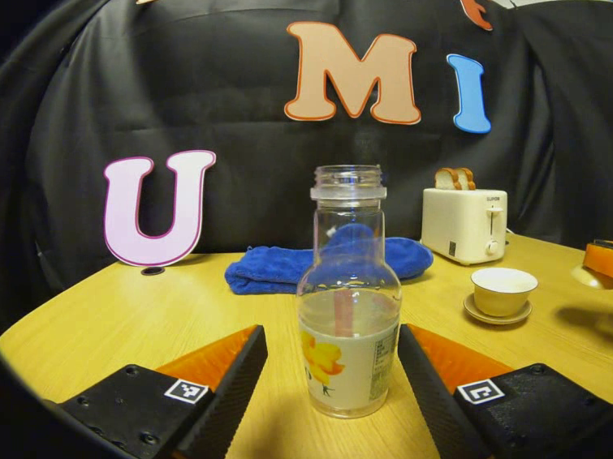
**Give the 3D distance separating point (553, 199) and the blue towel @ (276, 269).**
105.1 cm

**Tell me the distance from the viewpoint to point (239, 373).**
9.8 cm

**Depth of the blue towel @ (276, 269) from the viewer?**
40.7 cm

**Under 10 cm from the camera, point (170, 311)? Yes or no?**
no

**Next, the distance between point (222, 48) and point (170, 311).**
64.1 cm

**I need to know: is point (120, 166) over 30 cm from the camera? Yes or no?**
yes

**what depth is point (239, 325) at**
29.4 cm

